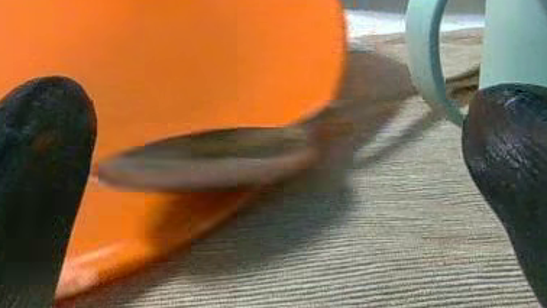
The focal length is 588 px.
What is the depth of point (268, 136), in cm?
16.2
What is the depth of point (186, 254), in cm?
14.1
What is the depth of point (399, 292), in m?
0.13
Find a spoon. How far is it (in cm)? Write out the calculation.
Position in the image: (208, 156)
Endpoints: (204, 133), (210, 190)
Apparent size = sqrt((210 - 204)**2 + (190 - 133)**2) = 57 px
Real size ~ 1.5 cm
Distance = focal length * real size / apparent size = 588 * 1.5 / 57 = 15.5 cm
